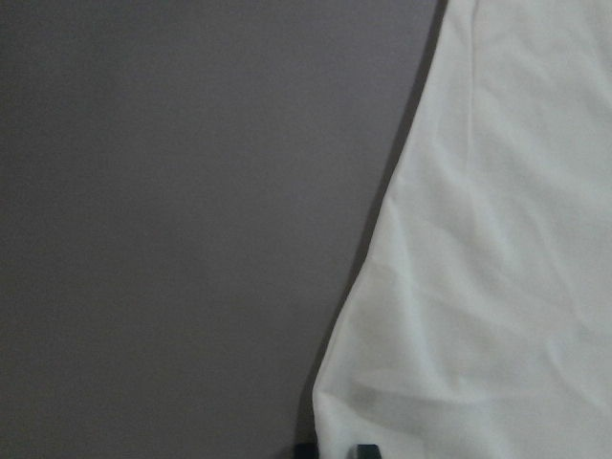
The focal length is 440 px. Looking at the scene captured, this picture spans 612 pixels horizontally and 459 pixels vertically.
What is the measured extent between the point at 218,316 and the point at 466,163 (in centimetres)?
10.3

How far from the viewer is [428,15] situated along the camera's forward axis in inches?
6.35

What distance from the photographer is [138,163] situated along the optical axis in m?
0.147

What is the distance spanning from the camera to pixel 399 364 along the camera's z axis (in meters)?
0.155

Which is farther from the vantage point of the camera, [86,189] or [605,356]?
[605,356]

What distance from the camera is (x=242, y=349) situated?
0.498ft

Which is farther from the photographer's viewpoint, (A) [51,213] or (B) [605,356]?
(B) [605,356]

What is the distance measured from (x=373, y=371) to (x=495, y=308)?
51 millimetres

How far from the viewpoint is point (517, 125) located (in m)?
0.164

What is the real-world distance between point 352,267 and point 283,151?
0.047 m

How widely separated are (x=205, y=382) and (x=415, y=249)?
8.6 centimetres

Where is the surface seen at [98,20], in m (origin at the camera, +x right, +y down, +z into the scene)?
(-0.068, -0.069, 0.145)

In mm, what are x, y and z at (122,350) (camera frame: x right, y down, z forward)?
(-60, 39, 146)

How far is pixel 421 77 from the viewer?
161mm

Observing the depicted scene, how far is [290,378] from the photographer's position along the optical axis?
0.505 ft

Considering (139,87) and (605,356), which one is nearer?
(139,87)

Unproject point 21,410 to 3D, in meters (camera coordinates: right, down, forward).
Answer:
(-0.091, 0.057, 0.142)

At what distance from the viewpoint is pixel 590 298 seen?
0.168 metres

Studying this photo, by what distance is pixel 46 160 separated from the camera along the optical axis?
0.143m

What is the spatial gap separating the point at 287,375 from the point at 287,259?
40mm

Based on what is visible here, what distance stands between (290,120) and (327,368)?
0.283ft
